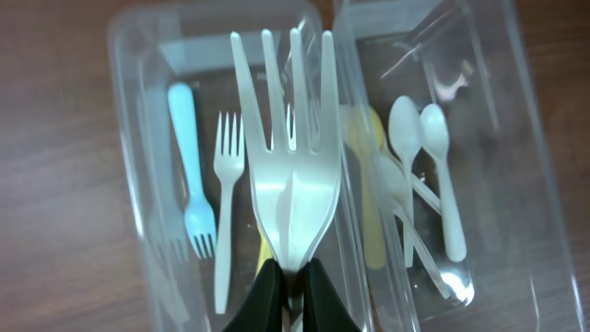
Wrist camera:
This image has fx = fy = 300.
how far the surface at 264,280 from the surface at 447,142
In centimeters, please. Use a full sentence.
As the crow flies, the surface at 264,280 to the surface at 447,142 is 28.4 cm.
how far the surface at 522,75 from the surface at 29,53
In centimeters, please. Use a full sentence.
As the crow flies, the surface at 522,75 to the surface at 29,53 is 49.5 cm.
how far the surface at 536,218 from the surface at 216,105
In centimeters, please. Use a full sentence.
As the crow flies, the surface at 536,218 to the surface at 216,105 is 36.3 cm.
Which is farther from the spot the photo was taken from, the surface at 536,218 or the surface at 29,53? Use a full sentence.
Looking at the surface at 536,218 and the surface at 29,53, the one further back is the surface at 536,218.
